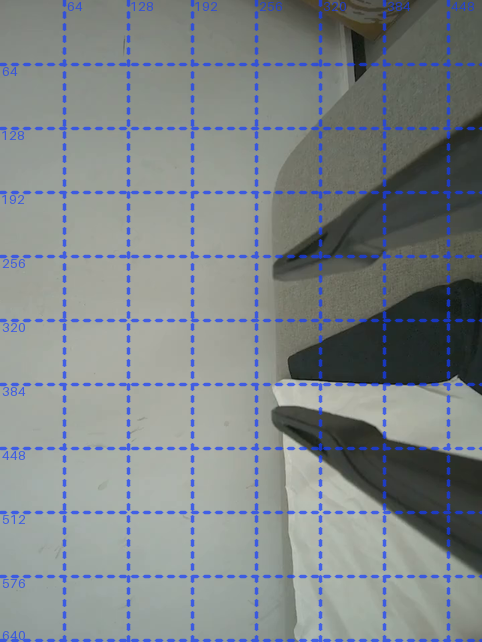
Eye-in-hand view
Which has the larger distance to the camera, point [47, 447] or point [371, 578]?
point [47, 447]

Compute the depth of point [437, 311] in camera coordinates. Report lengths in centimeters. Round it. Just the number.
26

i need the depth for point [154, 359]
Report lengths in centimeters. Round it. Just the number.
56

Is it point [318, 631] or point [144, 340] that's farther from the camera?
point [144, 340]

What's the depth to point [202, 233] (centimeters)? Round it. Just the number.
63

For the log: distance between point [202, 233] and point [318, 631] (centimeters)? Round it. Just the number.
63

